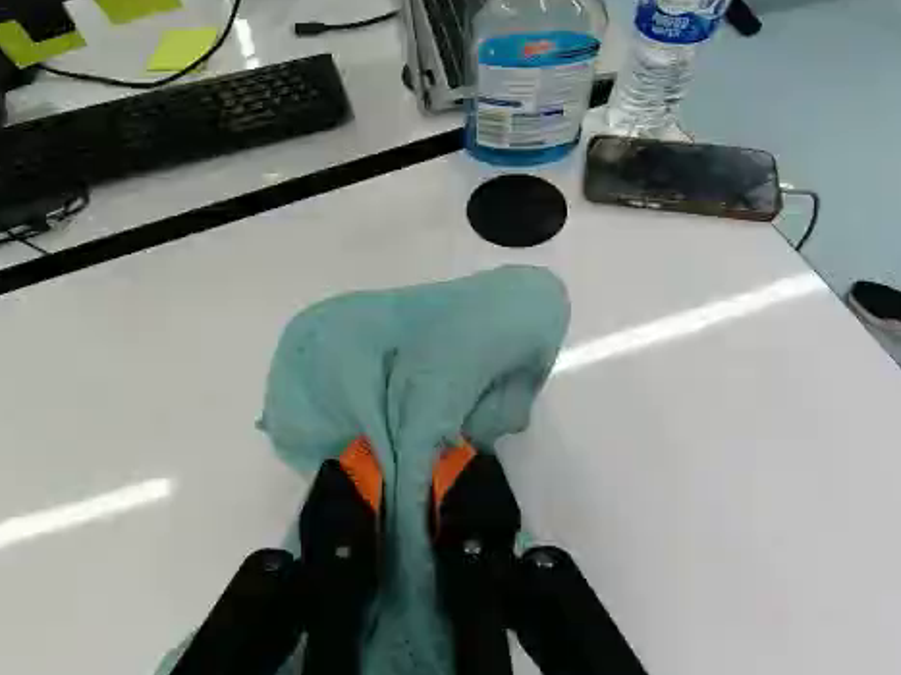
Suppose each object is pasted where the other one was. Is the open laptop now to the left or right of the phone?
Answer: right
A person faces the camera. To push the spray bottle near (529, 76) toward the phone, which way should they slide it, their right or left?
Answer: left
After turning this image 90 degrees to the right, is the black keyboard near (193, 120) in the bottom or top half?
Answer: top
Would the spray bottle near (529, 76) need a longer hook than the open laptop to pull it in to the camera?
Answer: no
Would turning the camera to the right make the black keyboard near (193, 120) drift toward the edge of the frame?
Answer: yes
